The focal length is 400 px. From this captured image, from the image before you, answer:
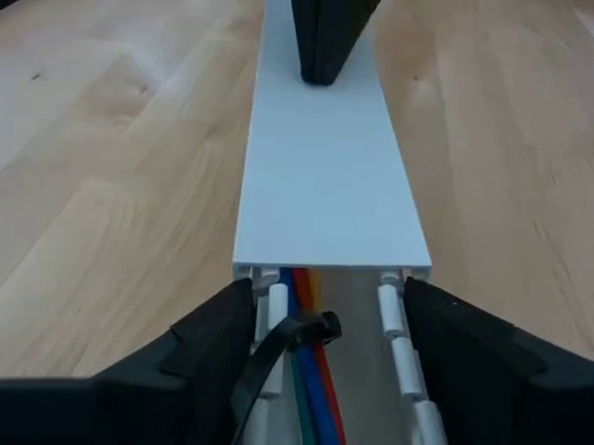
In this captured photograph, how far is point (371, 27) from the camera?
12.46 inches

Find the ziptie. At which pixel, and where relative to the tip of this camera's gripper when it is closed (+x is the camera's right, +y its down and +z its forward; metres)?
(293, 340), offset (-0.011, 0.009, -0.010)

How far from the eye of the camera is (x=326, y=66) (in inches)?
6.31

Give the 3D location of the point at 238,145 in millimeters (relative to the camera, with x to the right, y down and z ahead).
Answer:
(-30, -40, 208)

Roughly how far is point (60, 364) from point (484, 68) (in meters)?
0.30

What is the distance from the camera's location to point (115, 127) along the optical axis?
21.3 cm

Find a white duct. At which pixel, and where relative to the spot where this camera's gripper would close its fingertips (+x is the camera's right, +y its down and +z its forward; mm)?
(331, 161), offset (1, -40, 19)

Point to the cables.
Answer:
(298, 370)

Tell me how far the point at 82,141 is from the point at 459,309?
0.20m

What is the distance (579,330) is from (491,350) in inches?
4.08

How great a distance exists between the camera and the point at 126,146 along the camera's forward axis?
203 millimetres

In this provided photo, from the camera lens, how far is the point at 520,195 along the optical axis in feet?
0.63

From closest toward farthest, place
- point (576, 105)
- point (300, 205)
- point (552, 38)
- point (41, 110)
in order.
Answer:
point (300, 205) → point (41, 110) → point (576, 105) → point (552, 38)

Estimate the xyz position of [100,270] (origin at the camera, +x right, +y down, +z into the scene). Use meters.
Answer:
(-0.075, 0.018, 0.152)

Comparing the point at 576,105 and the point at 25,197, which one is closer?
the point at 25,197

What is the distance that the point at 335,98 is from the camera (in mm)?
154

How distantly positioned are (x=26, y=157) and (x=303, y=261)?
0.551ft

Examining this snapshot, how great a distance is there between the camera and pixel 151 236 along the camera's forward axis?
0.538 feet

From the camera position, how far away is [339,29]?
0.16 meters

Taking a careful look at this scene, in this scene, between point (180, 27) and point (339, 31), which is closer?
point (339, 31)
